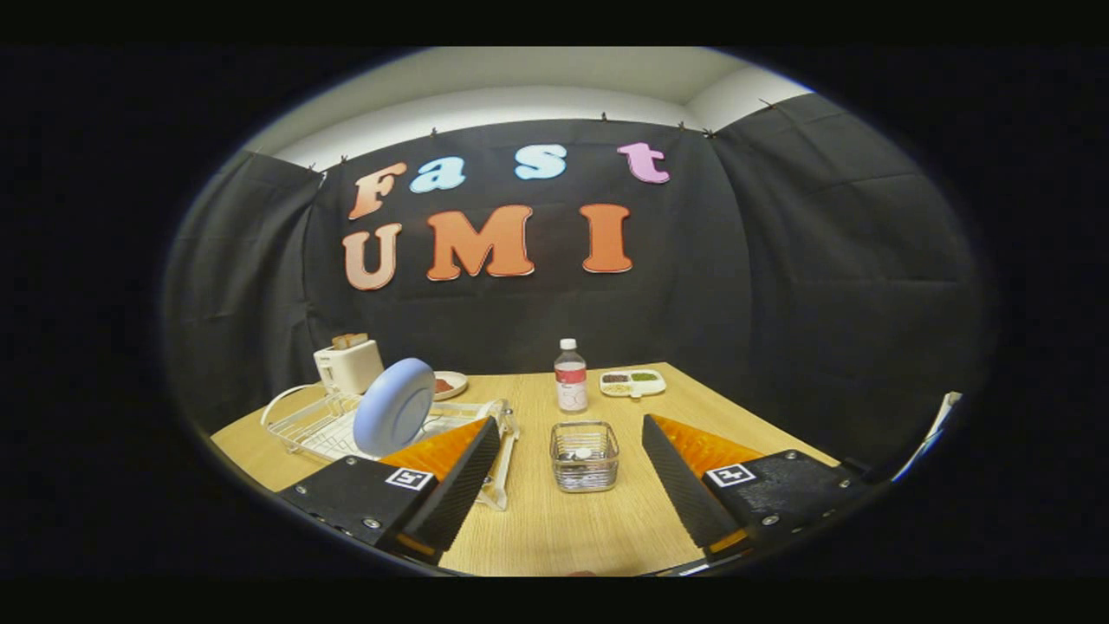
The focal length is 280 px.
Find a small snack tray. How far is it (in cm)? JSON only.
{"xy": [641, 382], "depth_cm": 63.8}
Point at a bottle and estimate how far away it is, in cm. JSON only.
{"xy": [567, 365], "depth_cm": 51.0}
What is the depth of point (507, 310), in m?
0.84
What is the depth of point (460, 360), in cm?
85.9
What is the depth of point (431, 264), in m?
0.82
